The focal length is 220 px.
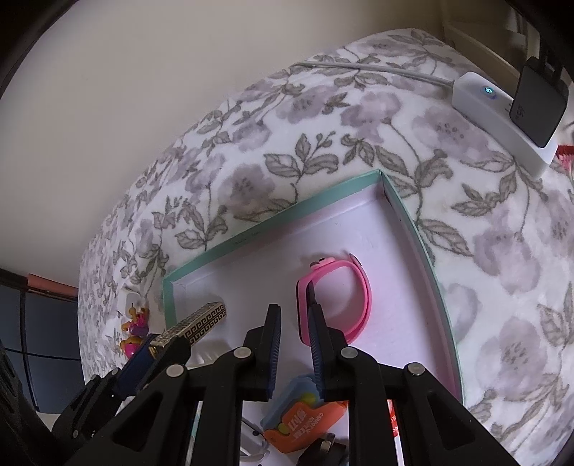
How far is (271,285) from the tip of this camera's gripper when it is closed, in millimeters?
52

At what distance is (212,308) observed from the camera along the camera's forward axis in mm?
176

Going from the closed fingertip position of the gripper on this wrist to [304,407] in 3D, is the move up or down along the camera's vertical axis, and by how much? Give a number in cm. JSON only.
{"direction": "down", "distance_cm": 6.7}

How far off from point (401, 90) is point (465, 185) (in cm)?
12.5

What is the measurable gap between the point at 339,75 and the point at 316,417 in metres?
0.343

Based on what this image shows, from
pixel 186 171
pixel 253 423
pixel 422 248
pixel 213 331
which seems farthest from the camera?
pixel 186 171

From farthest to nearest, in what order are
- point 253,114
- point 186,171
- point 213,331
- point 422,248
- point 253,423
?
point 186,171
point 253,114
point 213,331
point 253,423
point 422,248

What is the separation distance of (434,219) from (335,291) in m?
0.090

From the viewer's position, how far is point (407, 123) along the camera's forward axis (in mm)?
156

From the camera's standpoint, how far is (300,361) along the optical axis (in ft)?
0.499

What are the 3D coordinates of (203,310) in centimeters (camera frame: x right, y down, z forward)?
(-7.3, 4.9, 17.0)

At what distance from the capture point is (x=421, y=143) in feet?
0.483

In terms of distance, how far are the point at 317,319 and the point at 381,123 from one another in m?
0.181

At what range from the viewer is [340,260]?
0.150 m

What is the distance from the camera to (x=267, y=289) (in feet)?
0.586

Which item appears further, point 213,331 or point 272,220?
point 213,331

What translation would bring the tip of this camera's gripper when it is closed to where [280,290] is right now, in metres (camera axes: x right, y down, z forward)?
(-0.010, -0.006, 0.044)

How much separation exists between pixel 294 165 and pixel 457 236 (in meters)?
0.155

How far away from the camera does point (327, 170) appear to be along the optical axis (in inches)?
7.19

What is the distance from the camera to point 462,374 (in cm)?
9.9

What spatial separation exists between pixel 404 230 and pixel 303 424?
15.2 centimetres

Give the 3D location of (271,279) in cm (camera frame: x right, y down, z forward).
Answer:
(-1.6, 2.2, 17.9)

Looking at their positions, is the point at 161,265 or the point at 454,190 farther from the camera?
the point at 161,265

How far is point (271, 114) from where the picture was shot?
23.3cm

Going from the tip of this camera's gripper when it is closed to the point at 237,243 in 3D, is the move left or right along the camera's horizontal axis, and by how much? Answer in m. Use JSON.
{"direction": "left", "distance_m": 0.046}

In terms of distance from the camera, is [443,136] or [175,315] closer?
[443,136]

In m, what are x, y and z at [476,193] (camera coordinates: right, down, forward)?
(0.142, -0.046, 0.120)
